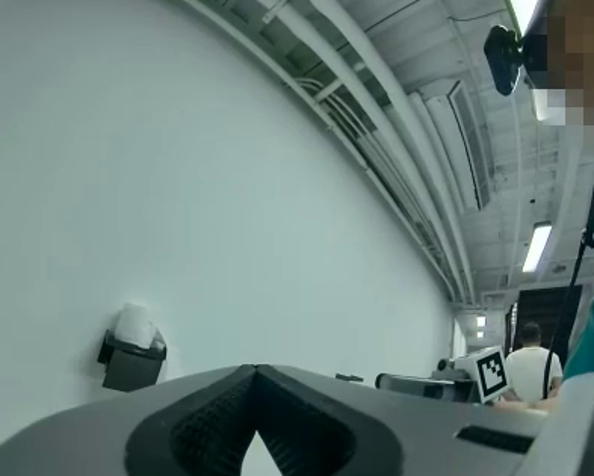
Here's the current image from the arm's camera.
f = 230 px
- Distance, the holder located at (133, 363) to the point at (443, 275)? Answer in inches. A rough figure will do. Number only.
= 139
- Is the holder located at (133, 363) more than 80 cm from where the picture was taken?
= No.
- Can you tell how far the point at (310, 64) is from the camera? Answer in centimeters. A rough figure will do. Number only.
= 135
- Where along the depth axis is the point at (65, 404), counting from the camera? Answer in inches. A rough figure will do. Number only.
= 12
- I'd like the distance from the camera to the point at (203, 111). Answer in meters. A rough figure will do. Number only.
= 0.81
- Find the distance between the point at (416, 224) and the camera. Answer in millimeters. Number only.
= 2298
